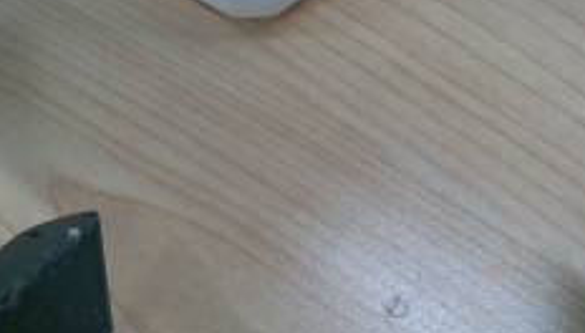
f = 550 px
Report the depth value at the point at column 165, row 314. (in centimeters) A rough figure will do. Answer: 10 cm
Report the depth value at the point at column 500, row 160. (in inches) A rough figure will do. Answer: 4 in
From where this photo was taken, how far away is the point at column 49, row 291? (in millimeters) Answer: 70 mm
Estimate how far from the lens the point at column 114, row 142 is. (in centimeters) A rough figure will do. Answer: 12 cm
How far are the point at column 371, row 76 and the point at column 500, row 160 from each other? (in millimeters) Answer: 34 mm
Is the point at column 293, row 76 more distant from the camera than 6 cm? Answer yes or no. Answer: yes
